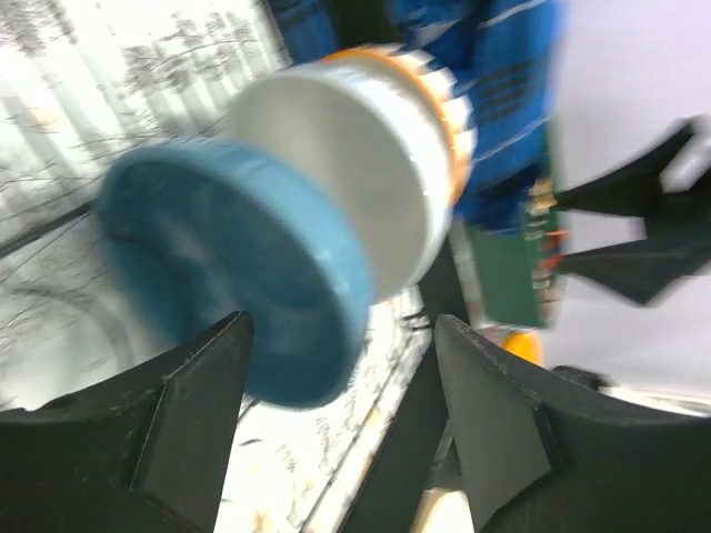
Measure the straight-line distance from the surface at (270, 343) to the surface at (559, 370). Report lengths in millimetres. Digits only. 512
What's nearer the camera in this picture, the surface at (461, 84) or the surface at (270, 343)? surface at (270, 343)
Depth of the surface at (528, 352) from the viewer (millimetres)? Digits only. 457
So is the surface at (559, 370) further from the camera than 450 millimeters, would you say? yes
